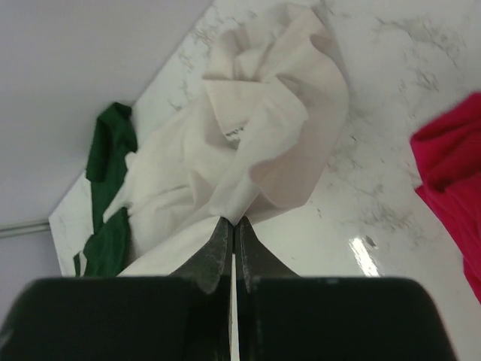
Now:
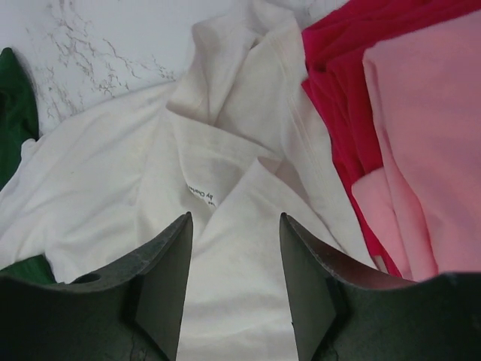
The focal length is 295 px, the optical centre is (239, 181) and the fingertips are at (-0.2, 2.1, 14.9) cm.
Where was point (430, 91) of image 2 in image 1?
out of view
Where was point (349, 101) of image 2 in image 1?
[478, 226]
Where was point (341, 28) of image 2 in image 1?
[458, 139]
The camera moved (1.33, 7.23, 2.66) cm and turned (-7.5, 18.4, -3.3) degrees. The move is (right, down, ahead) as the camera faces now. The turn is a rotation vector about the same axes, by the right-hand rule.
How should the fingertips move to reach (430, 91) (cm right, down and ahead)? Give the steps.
Match in image 1: out of view, so can't triangulate
Depth: about 15.6 cm
Right of the camera: about 10.3 cm
Down from the camera: about -4.8 cm
Offset = (right, down, depth) - fingertips = (10.3, -4.8, 15.6) - (-0.2, 2.1, 14.9) = (10.5, -6.9, 0.7) cm
Would the fingertips close on that exact spot? no
